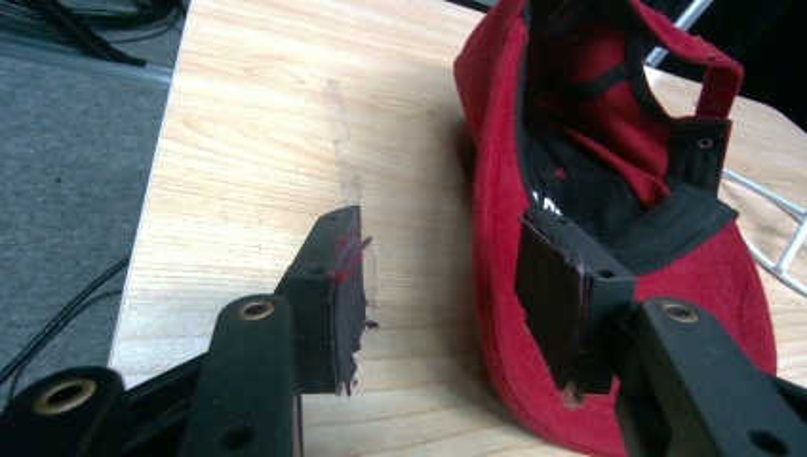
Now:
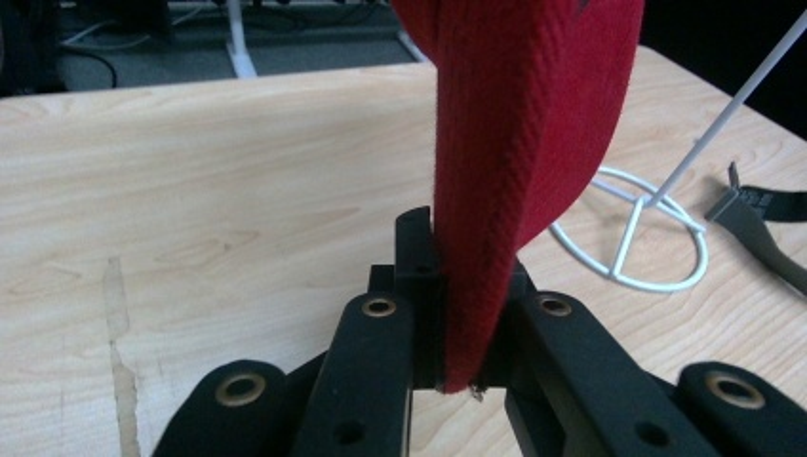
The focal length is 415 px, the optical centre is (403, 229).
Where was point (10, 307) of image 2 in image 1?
[248, 82]
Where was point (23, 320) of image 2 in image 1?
[259, 96]
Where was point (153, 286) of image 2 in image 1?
[368, 115]
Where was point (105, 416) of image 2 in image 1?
[333, 196]
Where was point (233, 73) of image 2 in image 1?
hidden
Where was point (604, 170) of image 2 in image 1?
[757, 187]
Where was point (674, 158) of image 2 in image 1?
out of view
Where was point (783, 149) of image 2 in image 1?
out of view
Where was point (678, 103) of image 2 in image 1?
out of view
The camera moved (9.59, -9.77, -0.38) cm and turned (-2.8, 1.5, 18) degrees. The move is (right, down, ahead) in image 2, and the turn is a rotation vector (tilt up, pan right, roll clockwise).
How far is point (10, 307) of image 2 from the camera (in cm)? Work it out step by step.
Match in image 1: (248, 82)
Lens distortion: small
With the camera's turn undone = (248, 82) rotated by (2.8, -1.5, -18) degrees = (191, 116)
Parallax in y = 116 - 307 = -191 px
Pixels from centre = 116 - 229 = -113 px
Depth = (focal length * move down - pixels from centre * move ahead) / parallax = (415 * (-9.77) - (-113) * (-0.38)) / (-191) = (-4054.55 - 42.94) / (-191) = -4097.49 / (-191) = 21.5 cm
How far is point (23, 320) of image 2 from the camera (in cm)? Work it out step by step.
Match in image 1: (259, 96)
Lens distortion: small
With the camera's turn undone = (259, 96) rotated by (2.8, -1.5, -18) degrees = (206, 126)
Parallax in y = 126 - 320 = -194 px
Pixels from centre = 126 - 229 = -103 px
Depth = (focal length * move down - pixels from centre * move ahead) / parallax = (415 * (-9.77) - (-103) * (-0.38)) / (-194) = (-4054.55 - 39.14) / (-194) = -4093.69 / (-194) = 21.1 cm
